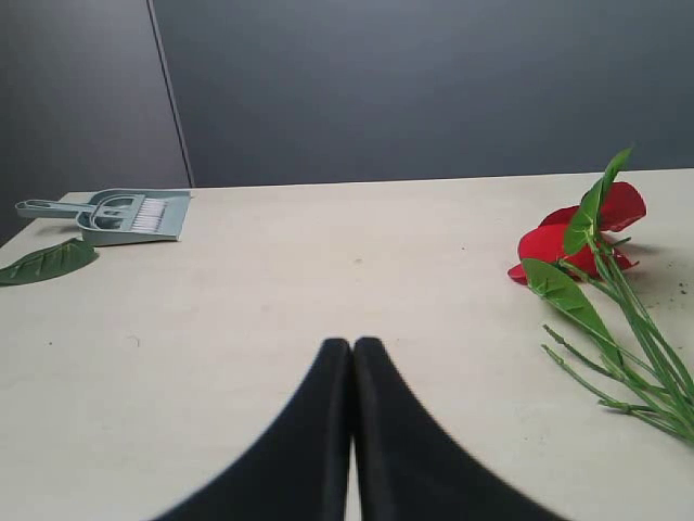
Question: When you look at this photo, can you tell me which of the two, the spot at (617, 212) or the spot at (618, 370), is positioned farther away from the camera that took it?
Answer: The spot at (617, 212).

Question: Tell me the distance from the viewpoint to the spot at (473, 307).
Answer: 459 mm.

Question: Where along the depth axis is the spot at (189, 237), counting from the camera?
Answer: 604 mm.

Question: Estimate how far from the lens the spot at (256, 406) is.
Answer: 374 mm.

